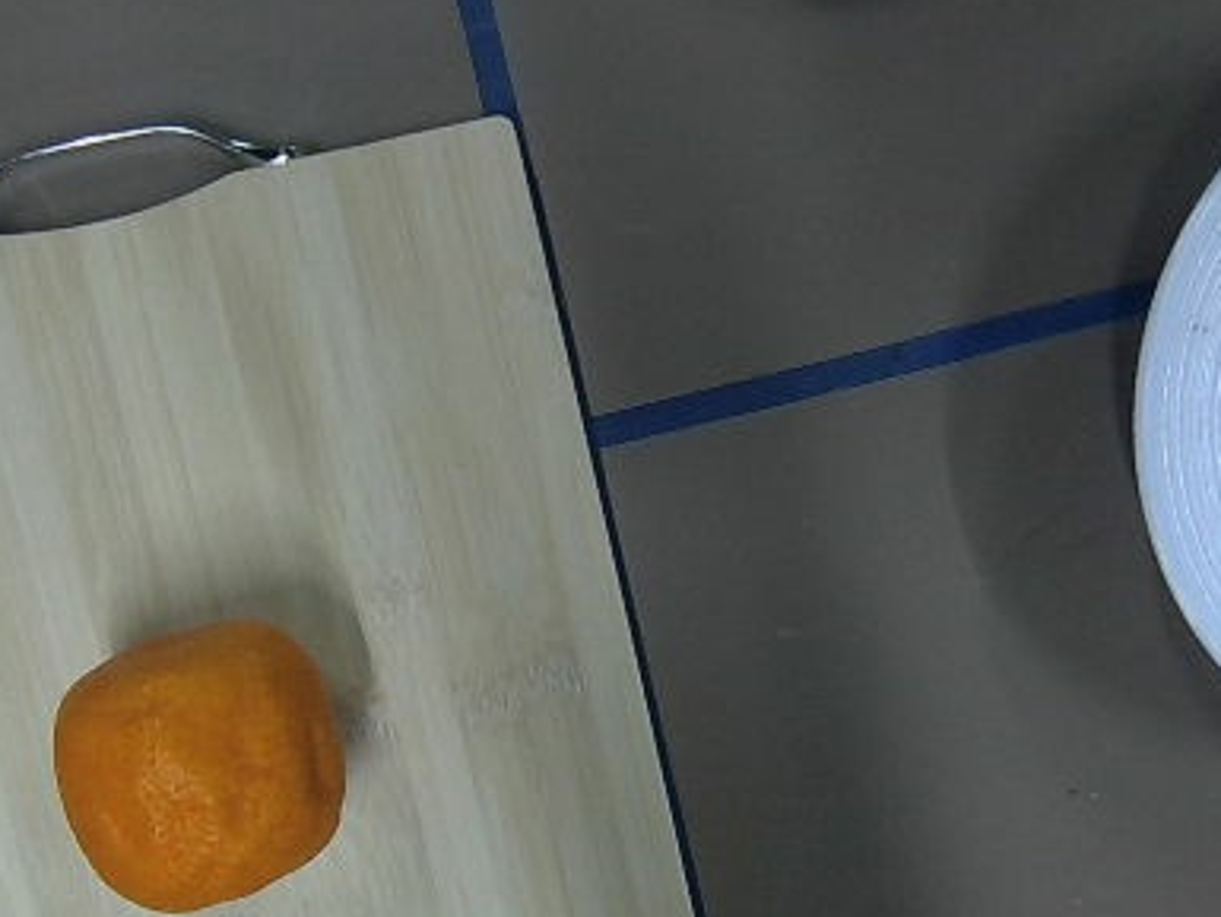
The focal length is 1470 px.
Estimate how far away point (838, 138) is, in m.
0.43
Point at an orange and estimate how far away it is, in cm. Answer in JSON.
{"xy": [198, 744], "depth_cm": 36.4}
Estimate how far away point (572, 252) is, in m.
0.43
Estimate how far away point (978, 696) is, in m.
0.46
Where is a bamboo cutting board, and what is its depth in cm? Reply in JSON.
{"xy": [274, 395], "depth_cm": 42.4}
